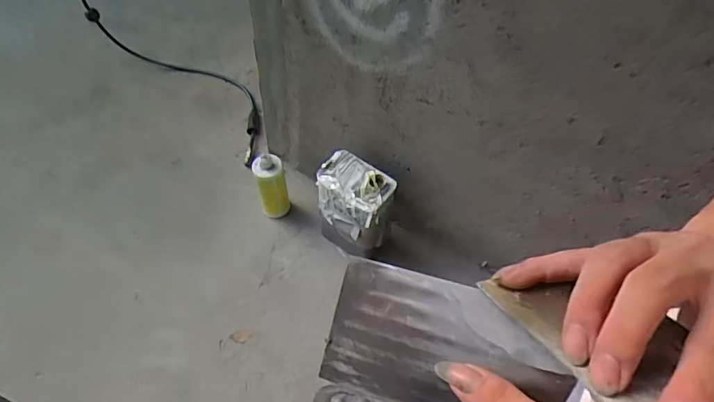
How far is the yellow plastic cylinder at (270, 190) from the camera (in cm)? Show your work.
Opposite edges: (263, 153), (282, 217)
Real size ≈ 18.6 cm
Size in pixels = sqrt((282 - 263)^2 + (217 - 153)^2) = 67 px
Focal length ≈ 500 px
Distance = focal length * real size / size in pixels = 500 * 18.6 / 67 = 138.8 cm
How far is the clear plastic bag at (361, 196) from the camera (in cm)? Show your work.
Opposite edges: (351, 152), (351, 253)
Real size ≈ 27.1 cm
Size in pixels = 253 - 152 = 101 px
Distance = focal length * real size / size in pixels = 500 * 27.1 / 101 = 134.2 cm
